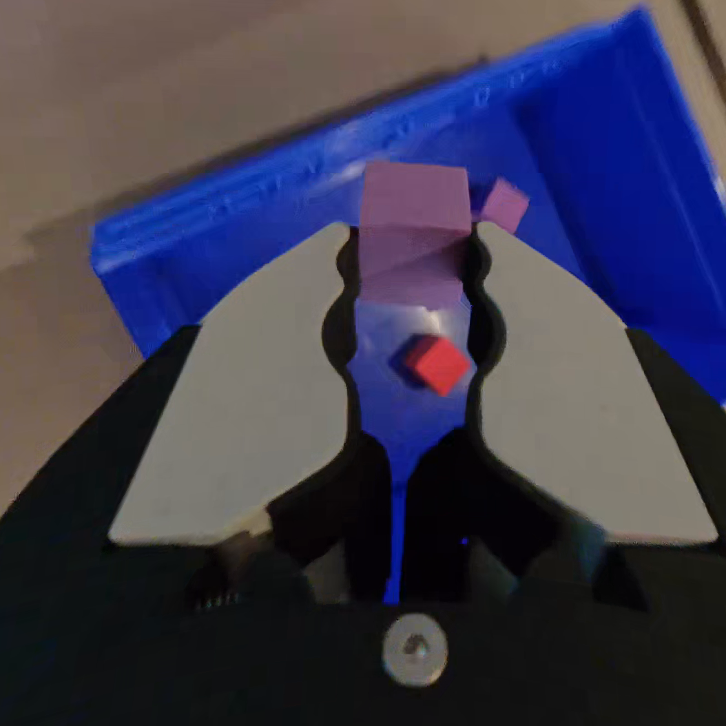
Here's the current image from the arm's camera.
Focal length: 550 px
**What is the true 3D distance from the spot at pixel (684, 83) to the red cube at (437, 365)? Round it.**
31 centimeters

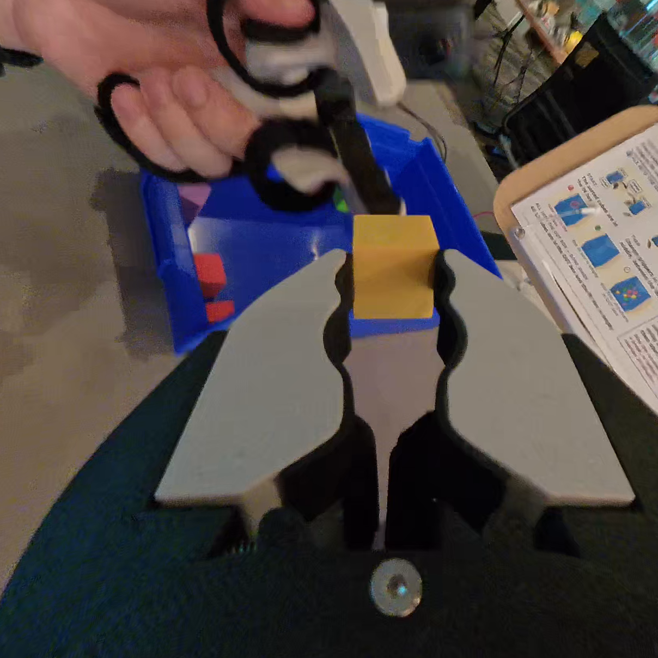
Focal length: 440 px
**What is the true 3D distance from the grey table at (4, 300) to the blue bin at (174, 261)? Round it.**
10 centimeters

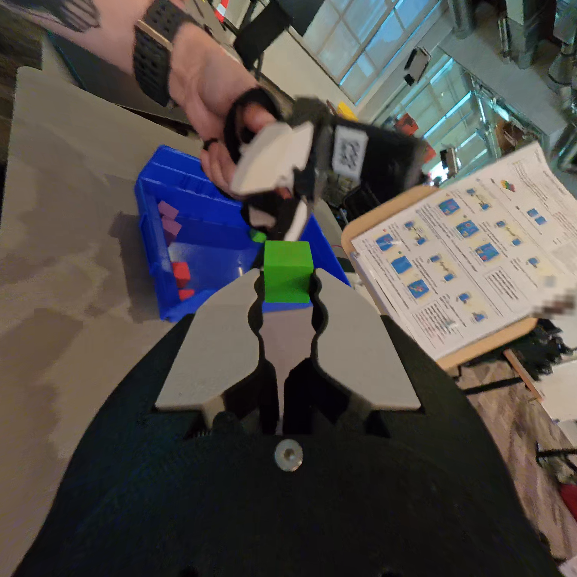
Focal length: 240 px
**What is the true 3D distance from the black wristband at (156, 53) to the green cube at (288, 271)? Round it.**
23 centimeters

